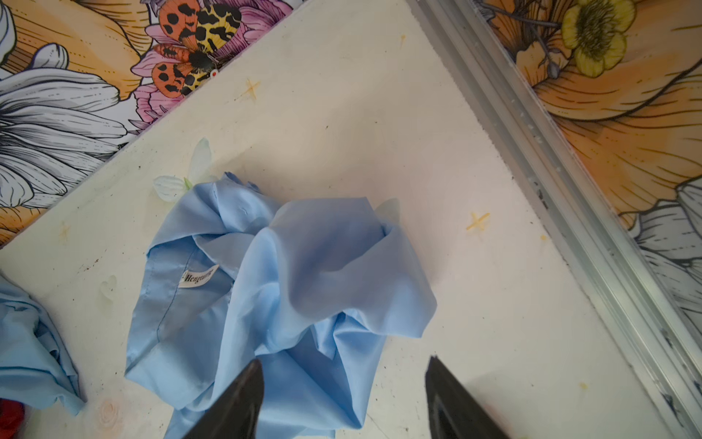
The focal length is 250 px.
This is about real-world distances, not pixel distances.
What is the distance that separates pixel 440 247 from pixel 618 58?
18.3cm

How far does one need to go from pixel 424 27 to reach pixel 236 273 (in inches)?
11.81

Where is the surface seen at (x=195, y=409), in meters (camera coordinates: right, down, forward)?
(-0.102, 0.114, 0.167)

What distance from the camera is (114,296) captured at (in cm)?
35.0

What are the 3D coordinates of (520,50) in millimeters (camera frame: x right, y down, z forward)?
(189, -181, 262)

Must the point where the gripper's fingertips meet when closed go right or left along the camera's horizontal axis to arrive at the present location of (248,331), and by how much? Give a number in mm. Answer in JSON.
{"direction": "left", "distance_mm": 60}

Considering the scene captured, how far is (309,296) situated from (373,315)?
0.135ft

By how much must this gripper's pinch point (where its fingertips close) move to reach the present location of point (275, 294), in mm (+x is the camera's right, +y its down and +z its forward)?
(-43, -12, 63)

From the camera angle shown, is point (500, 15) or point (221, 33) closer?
point (500, 15)

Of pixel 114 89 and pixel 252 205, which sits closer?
pixel 252 205

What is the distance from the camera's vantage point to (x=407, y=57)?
0.264m

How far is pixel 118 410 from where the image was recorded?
32.9cm

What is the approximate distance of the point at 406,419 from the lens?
0.767ft

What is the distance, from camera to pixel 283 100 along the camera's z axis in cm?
30.1

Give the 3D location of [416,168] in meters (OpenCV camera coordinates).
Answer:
(0.074, -0.060, 0.251)

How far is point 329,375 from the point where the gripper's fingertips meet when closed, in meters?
0.139

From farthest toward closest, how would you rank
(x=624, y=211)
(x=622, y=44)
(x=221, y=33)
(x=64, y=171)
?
(x=64, y=171) > (x=221, y=33) > (x=624, y=211) > (x=622, y=44)

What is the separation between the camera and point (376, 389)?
0.244 m

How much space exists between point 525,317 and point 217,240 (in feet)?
0.937

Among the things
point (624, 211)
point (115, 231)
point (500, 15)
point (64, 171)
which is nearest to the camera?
point (624, 211)

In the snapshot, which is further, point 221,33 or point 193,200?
point 221,33

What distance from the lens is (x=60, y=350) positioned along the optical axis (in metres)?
0.360

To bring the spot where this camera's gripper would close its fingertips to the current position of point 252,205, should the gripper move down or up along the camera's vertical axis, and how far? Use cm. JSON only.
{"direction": "up", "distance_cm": 7.4}

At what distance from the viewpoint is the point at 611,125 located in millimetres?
209

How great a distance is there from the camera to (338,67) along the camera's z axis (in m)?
0.285

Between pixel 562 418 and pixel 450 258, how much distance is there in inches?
5.74

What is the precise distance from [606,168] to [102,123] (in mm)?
611
